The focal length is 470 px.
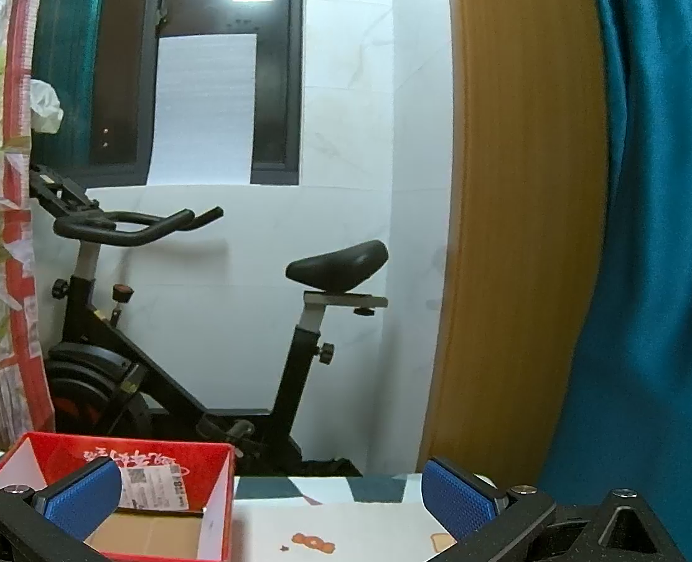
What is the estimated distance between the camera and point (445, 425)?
0.818 metres

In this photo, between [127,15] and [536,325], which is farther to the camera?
[127,15]

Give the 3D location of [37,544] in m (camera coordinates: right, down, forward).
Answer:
(-0.053, 0.045, 0.058)

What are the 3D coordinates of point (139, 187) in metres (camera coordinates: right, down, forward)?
(-0.595, -0.292, 1.260)

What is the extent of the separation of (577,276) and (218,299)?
96.6 centimetres

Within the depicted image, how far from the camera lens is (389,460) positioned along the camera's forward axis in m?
1.167

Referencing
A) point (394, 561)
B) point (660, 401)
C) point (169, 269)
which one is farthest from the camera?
point (169, 269)

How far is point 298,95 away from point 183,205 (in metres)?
0.499

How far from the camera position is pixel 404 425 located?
1057mm

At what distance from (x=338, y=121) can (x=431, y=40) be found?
44.4 cm

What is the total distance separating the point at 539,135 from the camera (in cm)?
74.4

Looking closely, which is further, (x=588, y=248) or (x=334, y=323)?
(x=334, y=323)

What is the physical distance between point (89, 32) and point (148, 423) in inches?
54.53

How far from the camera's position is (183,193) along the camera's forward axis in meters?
1.275

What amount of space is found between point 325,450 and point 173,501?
37.35 inches

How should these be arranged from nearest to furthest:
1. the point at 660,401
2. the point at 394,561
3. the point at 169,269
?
the point at 660,401
the point at 394,561
the point at 169,269

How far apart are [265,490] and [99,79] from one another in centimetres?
145.3

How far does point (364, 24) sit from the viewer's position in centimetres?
124.5

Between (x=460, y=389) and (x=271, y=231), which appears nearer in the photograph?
(x=460, y=389)

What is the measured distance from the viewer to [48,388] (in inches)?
39.28

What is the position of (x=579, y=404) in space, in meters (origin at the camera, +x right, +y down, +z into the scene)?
(0.302, 0.143, 0.523)

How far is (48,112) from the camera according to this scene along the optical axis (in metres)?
1.197

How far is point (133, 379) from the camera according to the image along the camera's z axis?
1036 mm
